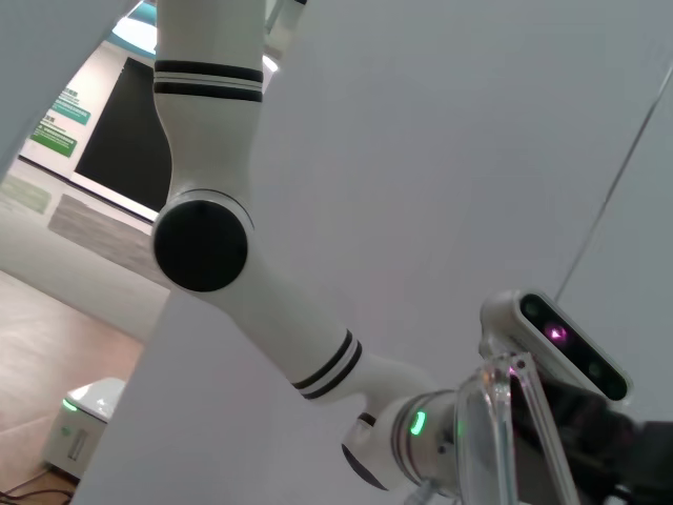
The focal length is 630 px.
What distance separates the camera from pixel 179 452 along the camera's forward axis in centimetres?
71.8

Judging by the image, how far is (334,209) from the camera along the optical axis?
71.8 centimetres

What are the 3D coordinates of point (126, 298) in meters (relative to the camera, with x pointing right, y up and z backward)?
(-0.986, -0.201, -2.910)

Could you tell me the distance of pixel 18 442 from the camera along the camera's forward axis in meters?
1.632

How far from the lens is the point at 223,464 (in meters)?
0.717

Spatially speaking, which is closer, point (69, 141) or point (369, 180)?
point (369, 180)

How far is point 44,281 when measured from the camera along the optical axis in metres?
2.797

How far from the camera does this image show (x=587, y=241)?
2.297ft

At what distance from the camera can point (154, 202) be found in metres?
3.520

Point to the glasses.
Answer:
[510,431]

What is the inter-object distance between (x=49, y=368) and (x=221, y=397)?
5.244ft

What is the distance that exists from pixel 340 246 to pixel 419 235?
0.089 m

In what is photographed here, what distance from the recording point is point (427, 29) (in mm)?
726

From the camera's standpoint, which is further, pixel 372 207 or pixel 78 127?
pixel 78 127

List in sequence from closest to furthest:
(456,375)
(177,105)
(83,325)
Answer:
1. (177,105)
2. (456,375)
3. (83,325)

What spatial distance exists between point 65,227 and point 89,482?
9.572ft

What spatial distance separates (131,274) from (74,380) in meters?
1.121

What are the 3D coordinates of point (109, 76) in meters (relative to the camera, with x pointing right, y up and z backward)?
(-1.392, 1.060, -3.828)
